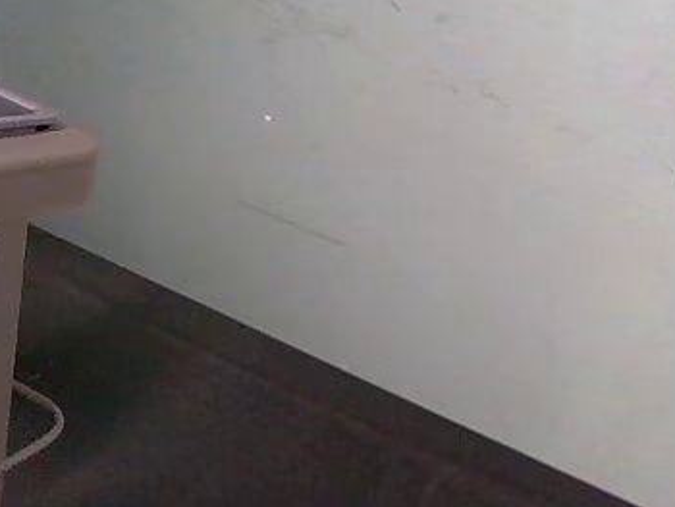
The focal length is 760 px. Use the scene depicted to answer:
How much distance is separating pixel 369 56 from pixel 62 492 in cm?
49.7

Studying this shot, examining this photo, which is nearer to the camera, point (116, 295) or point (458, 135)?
point (116, 295)

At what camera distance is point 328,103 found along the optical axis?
0.72 meters

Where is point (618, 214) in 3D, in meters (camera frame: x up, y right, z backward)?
(0.033, 0.243, -0.648)

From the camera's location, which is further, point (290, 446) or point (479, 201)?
point (479, 201)

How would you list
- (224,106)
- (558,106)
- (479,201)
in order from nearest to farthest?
(558,106)
(479,201)
(224,106)

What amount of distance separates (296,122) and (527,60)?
22.4 cm

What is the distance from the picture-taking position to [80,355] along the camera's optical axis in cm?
39.0

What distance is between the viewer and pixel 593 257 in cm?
66.6

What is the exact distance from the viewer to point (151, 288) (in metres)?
0.47

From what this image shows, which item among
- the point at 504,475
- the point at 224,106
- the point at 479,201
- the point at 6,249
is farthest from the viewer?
the point at 224,106

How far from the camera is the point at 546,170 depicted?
66.2 centimetres

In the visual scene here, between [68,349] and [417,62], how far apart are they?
0.41 metres

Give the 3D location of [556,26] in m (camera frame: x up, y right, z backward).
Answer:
(0.186, 0.180, -0.629)

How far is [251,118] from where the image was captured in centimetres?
75.7

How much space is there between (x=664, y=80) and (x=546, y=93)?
0.09 meters

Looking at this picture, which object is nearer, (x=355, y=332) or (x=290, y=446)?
(x=290, y=446)

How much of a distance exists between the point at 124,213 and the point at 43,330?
1.495 ft

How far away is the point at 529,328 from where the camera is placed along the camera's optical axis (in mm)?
706

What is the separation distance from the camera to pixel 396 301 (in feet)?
2.47

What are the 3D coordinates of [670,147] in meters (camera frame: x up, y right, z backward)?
(0.087, 0.274, -0.617)

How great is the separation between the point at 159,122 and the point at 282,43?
16.0 centimetres

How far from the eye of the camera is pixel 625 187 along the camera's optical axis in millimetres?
640
